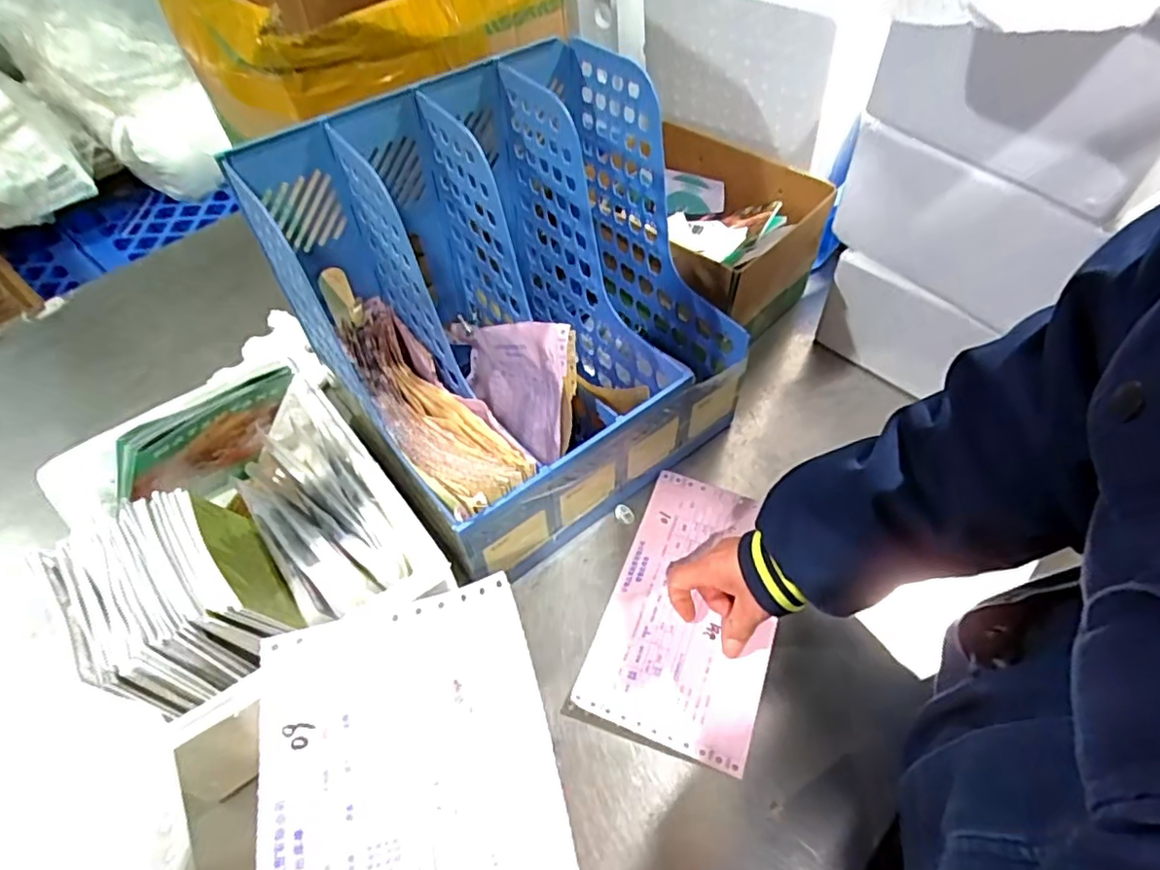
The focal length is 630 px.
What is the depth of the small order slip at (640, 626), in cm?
55.4
